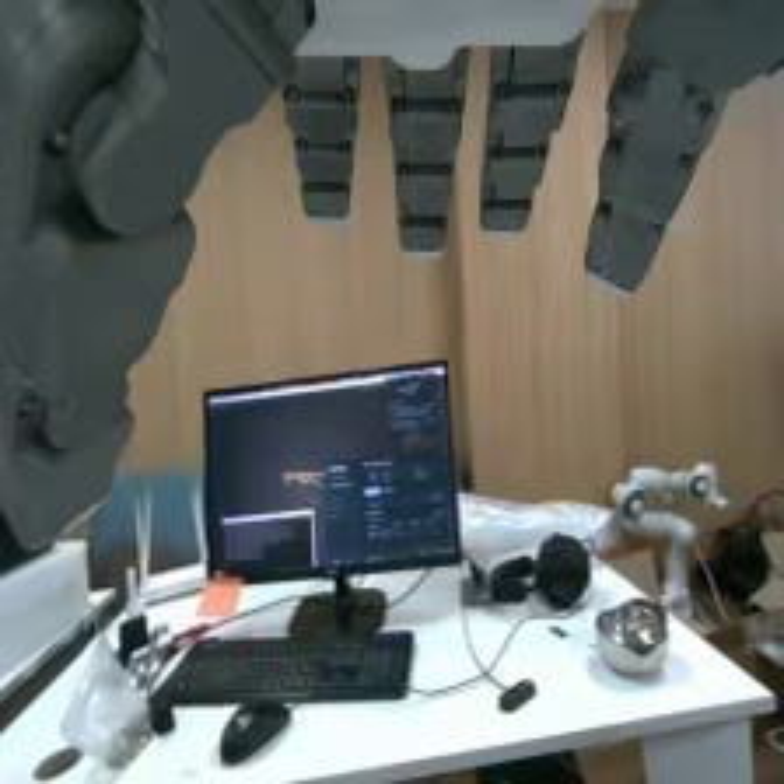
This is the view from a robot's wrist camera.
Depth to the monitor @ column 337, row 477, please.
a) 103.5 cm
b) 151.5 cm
a
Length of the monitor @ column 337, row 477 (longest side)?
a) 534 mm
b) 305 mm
a
